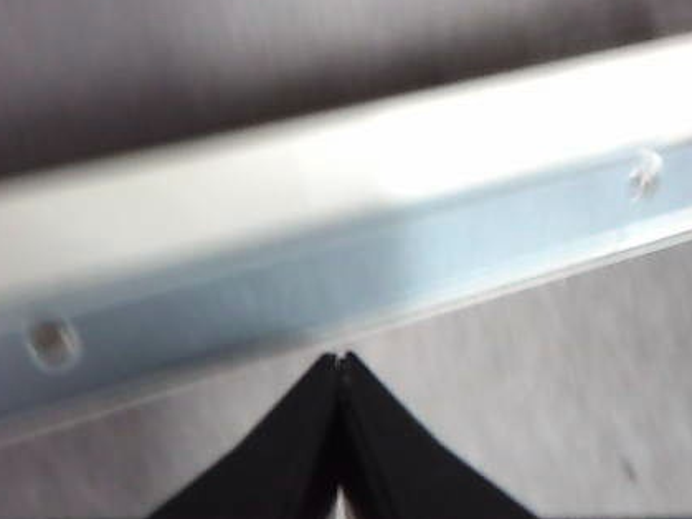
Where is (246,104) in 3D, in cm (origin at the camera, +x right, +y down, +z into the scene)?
(-2.4, -3.8, 18.1)

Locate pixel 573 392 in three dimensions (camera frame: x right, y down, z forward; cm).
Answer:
(6.1, 3.6, 20.5)

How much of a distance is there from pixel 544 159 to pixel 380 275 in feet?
0.140

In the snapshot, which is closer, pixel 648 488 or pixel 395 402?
pixel 395 402

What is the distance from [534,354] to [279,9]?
0.365 ft

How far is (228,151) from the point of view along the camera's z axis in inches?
5.42

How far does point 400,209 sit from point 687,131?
0.068 meters

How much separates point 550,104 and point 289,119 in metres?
0.063

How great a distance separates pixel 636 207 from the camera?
0.521ft

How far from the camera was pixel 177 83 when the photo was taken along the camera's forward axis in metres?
0.176

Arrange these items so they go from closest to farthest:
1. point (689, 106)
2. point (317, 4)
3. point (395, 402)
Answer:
point (395, 402)
point (689, 106)
point (317, 4)

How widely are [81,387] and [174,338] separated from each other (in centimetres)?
1.7

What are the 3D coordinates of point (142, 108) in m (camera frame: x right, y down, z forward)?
(-0.048, -0.035, 0.174)

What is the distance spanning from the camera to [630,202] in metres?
0.158

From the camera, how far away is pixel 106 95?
0.172 meters

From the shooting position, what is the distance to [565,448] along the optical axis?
204mm

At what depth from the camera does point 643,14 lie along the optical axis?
0.692ft

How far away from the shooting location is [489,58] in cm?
19.8

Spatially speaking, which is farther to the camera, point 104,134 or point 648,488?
point 648,488

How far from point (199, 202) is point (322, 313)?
31 mm

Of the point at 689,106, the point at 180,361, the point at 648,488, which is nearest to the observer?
the point at 180,361

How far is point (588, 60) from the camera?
0.526 ft

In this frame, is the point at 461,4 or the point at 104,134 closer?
the point at 104,134
